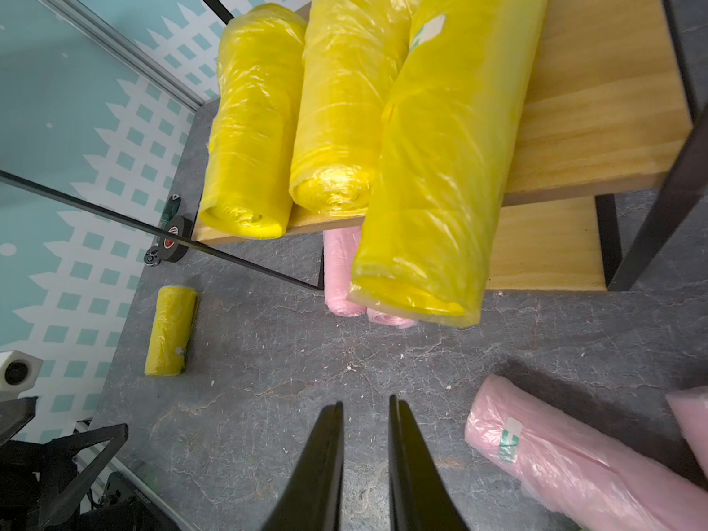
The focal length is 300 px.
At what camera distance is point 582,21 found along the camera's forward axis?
5.06 inches

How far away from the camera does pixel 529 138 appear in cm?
12.6

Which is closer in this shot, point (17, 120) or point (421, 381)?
point (421, 381)

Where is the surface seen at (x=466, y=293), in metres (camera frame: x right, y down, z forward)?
(0.033, 0.007, 0.087)

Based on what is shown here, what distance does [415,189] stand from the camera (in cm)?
9.4

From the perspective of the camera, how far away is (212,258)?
552mm

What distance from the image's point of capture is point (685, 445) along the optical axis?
7.63 inches

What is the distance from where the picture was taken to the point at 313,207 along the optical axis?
0.162 meters

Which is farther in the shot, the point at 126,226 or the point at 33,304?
the point at 126,226

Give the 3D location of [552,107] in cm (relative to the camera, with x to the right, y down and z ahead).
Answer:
(8.5, -6.3, 12.5)

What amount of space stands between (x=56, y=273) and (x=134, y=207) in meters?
0.189

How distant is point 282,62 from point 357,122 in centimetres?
8.5

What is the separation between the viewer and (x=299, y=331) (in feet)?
1.300

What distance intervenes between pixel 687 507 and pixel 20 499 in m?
0.486

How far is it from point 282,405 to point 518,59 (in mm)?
385

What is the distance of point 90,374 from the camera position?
0.654m

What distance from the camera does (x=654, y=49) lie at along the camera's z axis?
4.33 inches

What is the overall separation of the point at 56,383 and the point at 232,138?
28.96 inches

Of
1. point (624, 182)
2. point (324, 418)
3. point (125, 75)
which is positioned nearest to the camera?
point (324, 418)

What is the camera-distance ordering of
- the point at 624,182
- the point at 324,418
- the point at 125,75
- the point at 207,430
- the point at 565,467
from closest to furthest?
1. the point at 324,418
2. the point at 624,182
3. the point at 565,467
4. the point at 207,430
5. the point at 125,75

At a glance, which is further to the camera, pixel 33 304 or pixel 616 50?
pixel 33 304

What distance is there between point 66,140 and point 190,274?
1.194ft

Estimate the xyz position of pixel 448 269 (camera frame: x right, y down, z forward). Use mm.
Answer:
(28, 1, 87)
